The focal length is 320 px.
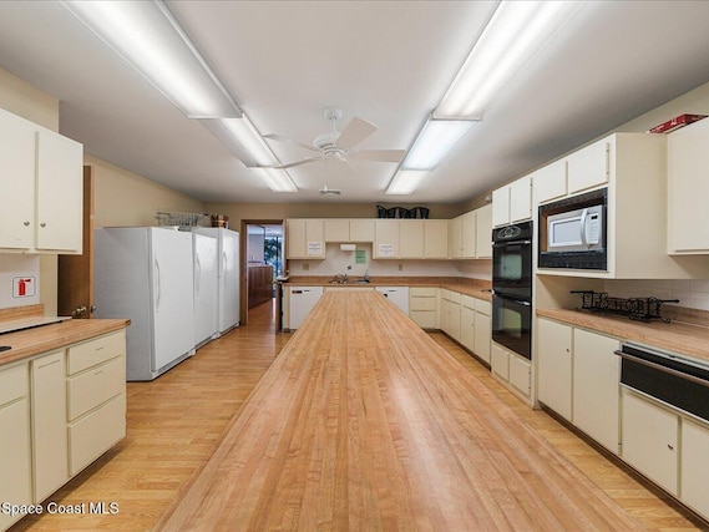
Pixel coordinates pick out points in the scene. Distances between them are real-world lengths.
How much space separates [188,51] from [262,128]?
1197 millimetres

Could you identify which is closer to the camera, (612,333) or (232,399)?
(612,333)

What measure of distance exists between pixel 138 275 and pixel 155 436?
1890mm

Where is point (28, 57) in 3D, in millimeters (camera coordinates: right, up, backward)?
(-2037, 1297, -1936)

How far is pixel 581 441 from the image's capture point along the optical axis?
2.48 meters

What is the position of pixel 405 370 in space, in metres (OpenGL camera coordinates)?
(0.19, -0.40, -1.20)

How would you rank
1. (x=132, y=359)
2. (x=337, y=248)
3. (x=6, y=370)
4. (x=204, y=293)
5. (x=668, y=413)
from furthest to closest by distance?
(x=337, y=248), (x=204, y=293), (x=132, y=359), (x=668, y=413), (x=6, y=370)

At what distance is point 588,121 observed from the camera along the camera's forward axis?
2.82m

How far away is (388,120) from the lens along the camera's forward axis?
2833mm

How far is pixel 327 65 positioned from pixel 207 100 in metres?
0.93

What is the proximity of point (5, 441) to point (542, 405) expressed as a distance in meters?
3.81

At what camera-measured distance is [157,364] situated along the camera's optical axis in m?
3.66

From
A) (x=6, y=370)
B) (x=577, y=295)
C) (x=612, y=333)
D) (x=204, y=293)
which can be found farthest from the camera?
(x=204, y=293)

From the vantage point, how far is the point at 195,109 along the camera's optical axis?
2405 mm

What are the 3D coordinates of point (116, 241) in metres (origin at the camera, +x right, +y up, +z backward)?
(-2.72, 0.28, -3.57)

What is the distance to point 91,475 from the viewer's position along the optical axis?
2042mm

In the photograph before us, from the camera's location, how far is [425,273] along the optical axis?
676cm

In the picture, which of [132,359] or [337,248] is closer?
[132,359]

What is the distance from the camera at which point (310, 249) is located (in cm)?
641

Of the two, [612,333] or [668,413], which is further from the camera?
[612,333]

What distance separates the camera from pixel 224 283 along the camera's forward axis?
223 inches

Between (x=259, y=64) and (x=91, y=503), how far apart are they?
9.35 feet

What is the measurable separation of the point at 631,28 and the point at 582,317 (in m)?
1.88
